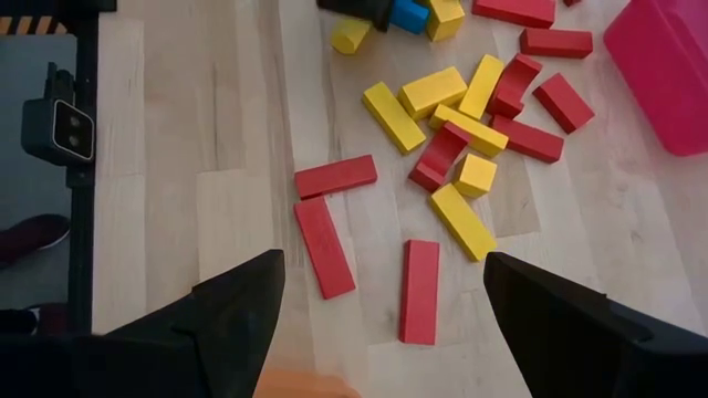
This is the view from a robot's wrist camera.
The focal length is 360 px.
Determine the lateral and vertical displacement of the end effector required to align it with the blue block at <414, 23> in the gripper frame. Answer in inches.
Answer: 2.1 inches right / 3.9 inches up
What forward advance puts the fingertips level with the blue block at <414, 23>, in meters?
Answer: approximately 0.327 meters
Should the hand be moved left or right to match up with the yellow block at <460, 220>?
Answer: right
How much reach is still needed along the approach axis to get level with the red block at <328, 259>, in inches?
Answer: approximately 7.3 inches
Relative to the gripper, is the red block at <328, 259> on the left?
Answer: yes
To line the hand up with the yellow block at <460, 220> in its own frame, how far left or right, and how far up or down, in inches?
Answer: 3.5 inches right / 3.1 inches down
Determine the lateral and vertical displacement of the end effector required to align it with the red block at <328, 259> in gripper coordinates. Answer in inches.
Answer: 1.4 inches left / 4.1 inches down
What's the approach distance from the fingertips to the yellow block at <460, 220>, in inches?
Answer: approximately 8.3 inches
